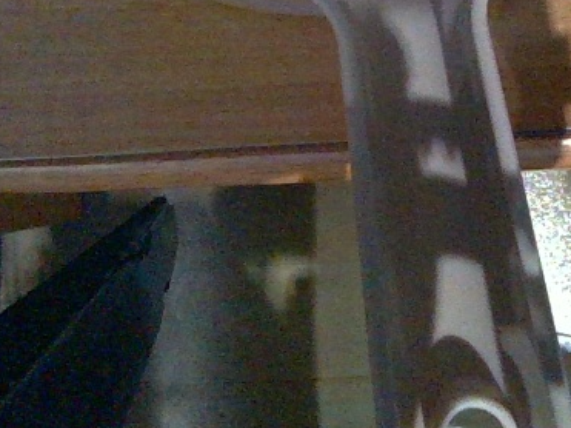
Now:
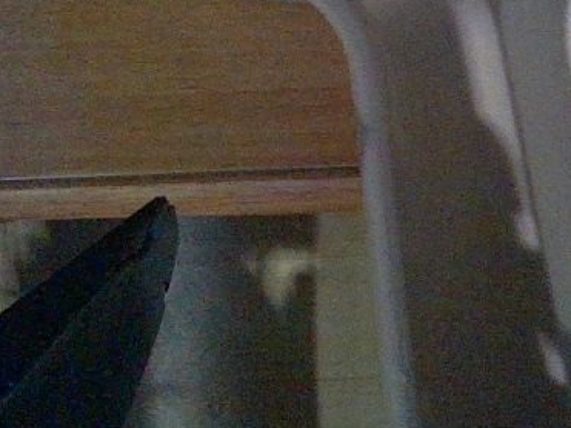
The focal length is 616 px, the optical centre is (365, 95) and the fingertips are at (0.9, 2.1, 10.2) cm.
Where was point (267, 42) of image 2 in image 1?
[278, 43]
